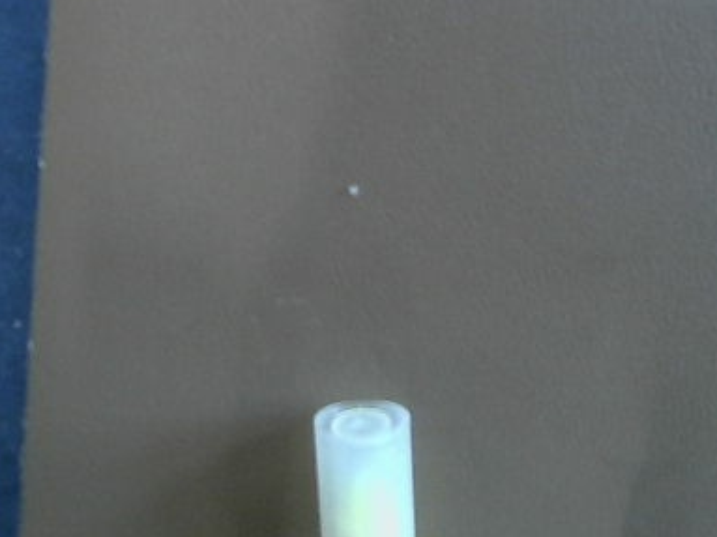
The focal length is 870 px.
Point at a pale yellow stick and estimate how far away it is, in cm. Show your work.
Location: (367, 496)
Endpoints: (320, 502), (413, 498)
Apparent span = √((413 - 320)² + (502 - 498)²) = 93 px
Real span ≈ 1.6 cm
Depth = focal length × real span / apparent span = 870 × 1.6 / 93 = 15.0 cm
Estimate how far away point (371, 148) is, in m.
0.142
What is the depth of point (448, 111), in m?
0.141
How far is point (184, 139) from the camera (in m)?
0.144
